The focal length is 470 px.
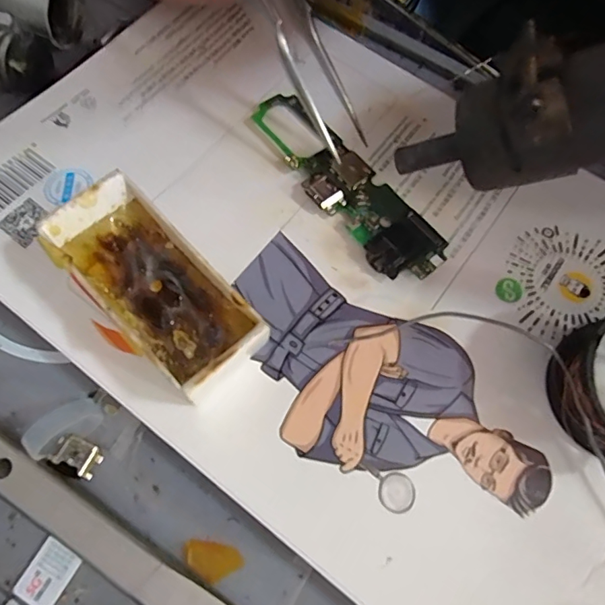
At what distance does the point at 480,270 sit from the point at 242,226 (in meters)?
0.060

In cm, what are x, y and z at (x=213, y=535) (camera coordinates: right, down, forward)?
(-1.9, 5.1, 10.2)

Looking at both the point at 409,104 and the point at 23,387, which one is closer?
the point at 23,387

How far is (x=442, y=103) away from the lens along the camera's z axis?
0.437 feet

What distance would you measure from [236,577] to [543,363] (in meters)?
0.082

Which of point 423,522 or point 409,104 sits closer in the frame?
point 423,522

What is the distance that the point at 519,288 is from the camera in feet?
0.370

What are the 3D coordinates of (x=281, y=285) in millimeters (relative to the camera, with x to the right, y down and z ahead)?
(-5, -4, 112)

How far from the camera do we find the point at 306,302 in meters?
0.111

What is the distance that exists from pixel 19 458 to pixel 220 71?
0.113m

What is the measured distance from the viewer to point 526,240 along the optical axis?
0.118m

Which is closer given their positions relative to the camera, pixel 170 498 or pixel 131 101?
pixel 170 498

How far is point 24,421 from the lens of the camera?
0.109 m

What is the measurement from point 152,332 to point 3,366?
0.045 meters

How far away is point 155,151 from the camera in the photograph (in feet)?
0.413

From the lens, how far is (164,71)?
136mm

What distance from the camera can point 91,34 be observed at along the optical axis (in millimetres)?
151

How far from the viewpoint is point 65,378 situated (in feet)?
0.368

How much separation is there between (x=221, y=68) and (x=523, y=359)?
0.374 feet

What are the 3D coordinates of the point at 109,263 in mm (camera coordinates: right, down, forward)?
(-41, -8, 101)

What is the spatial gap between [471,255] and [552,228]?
0.89 inches
